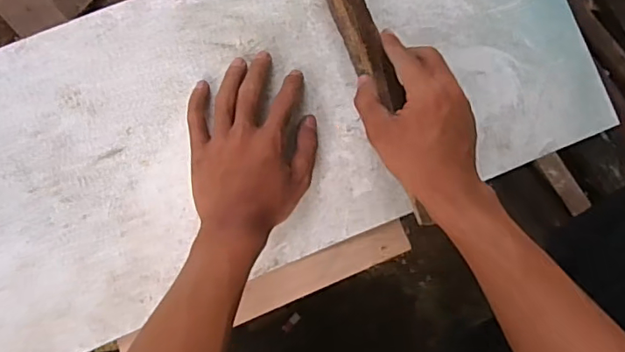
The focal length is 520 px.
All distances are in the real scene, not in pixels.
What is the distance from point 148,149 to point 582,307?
1.171 feet

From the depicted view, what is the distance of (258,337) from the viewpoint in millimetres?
751

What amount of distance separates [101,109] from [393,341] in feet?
1.663

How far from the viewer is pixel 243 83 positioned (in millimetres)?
451

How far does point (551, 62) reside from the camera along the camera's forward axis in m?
0.505

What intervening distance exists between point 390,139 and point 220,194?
14.7 centimetres

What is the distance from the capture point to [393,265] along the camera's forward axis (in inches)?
30.48

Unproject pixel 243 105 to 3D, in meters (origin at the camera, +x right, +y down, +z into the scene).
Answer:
(-0.060, -0.061, 0.442)

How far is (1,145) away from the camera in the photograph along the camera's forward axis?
17.92 inches

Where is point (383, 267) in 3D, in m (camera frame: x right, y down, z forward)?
(0.099, 0.127, 0.774)

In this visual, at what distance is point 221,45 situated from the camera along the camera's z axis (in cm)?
47.4

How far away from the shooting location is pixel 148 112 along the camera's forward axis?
46.7 centimetres

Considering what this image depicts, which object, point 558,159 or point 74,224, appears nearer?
point 74,224

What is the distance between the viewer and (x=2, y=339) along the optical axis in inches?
17.98

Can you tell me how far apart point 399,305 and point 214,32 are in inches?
18.78

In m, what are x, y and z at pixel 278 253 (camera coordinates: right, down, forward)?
(-0.032, 0.069, 0.486)

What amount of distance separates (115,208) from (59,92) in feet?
0.389

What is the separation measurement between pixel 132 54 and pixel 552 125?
0.399 metres

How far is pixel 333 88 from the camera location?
0.489 m

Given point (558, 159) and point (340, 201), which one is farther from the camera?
point (558, 159)
